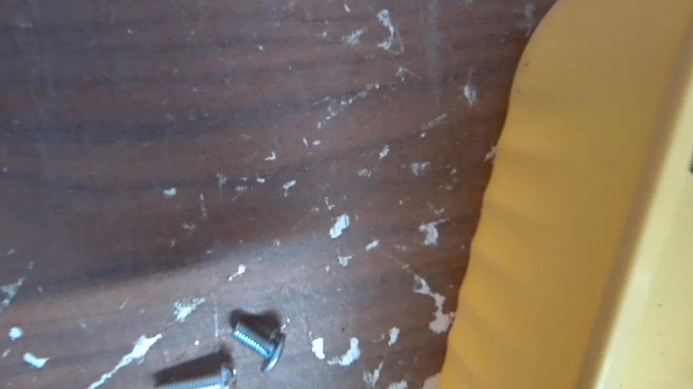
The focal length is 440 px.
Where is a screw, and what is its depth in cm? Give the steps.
Pixel: (219, 382)
Edge pixels: (156, 386), (234, 380)
Apparent size = sqrt((234 - 156)^2 + (386 - 380)^2) = 78 px
Physical size ≈ 2.3 cm
Distance from the camera = focal length * physical size / apparent size = 440 * 2.3 / 78 = 13.0 cm
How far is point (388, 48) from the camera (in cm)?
12.7
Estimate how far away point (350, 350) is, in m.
0.145
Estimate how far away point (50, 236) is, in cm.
11.5
